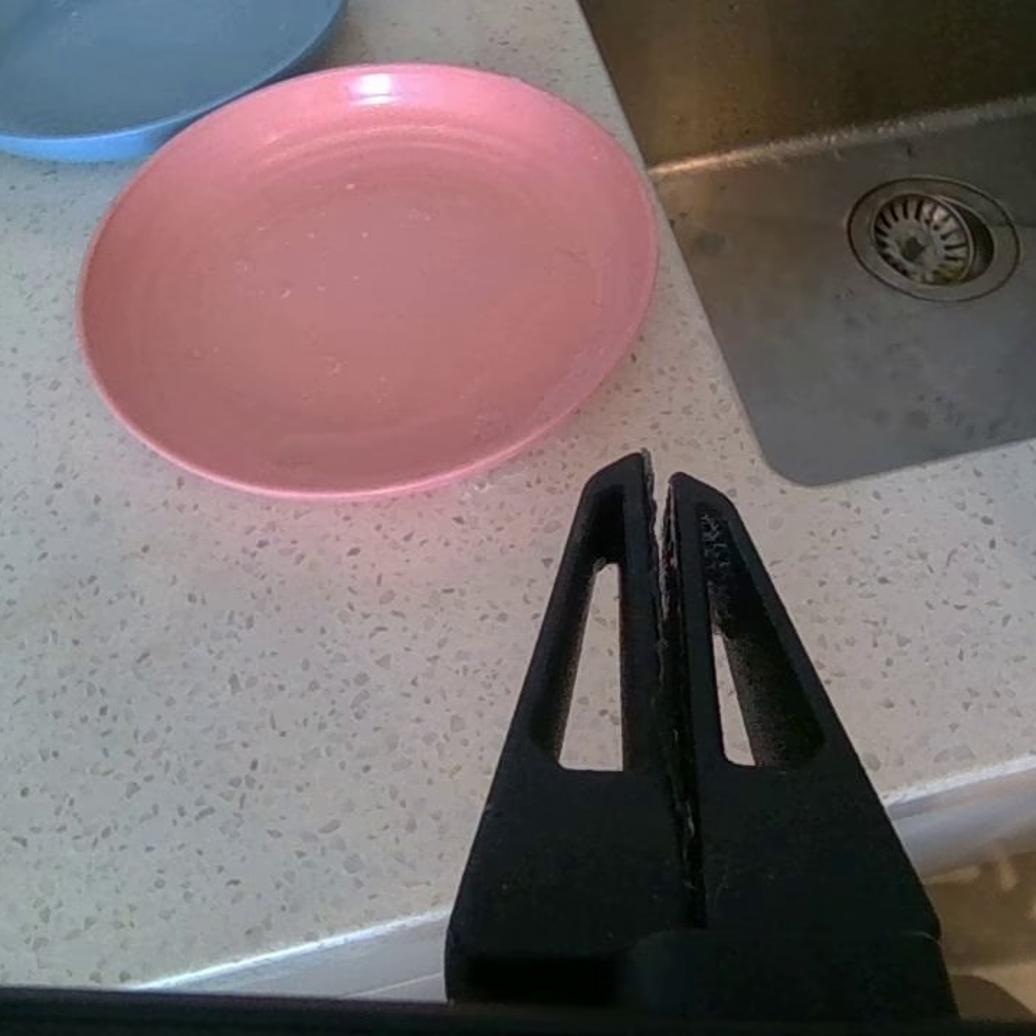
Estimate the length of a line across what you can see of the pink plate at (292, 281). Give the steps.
Physical size ≈ 20.5 cm
Edge pixels: (82, 281), (653, 281)
Size in the image = 653 - 82 = 571 px
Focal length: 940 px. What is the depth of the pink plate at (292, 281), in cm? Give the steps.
Distance = focal length · physical size / size in the image = 940 · 20.5 / 571 = 33.7 cm
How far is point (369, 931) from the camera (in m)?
0.25
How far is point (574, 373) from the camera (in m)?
0.32
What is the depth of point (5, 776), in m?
0.28
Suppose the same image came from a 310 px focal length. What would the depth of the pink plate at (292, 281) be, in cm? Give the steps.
Distance = focal length · physical size / size in the image = 310 · 20.5 / 571 = 11.1 cm
